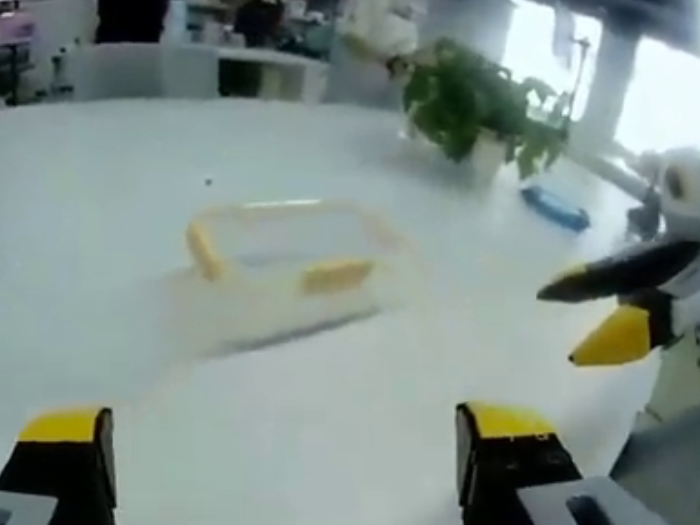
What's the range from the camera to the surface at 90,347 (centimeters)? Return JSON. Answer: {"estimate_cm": 23.8}
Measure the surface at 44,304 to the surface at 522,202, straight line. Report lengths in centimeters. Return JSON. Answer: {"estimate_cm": 88.0}
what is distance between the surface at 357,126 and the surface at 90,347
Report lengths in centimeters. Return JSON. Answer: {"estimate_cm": 95.6}
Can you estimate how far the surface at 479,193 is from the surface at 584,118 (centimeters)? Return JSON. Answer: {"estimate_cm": 436.8}
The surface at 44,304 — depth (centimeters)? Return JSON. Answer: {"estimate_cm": 25.2}
